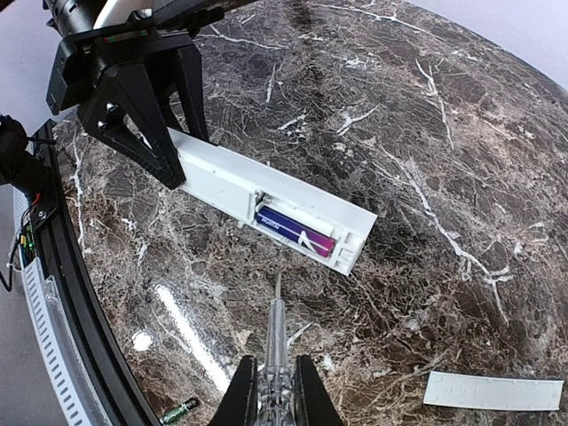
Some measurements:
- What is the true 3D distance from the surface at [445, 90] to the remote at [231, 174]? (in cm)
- about 34.1cm
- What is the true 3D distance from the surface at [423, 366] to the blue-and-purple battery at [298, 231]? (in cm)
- about 17.8cm
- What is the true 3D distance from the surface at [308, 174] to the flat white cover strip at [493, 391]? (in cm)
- about 28.6cm
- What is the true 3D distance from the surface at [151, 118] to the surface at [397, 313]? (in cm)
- about 24.1cm
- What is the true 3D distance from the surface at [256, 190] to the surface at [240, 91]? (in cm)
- about 30.6cm
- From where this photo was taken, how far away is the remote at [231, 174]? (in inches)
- about 6.2in
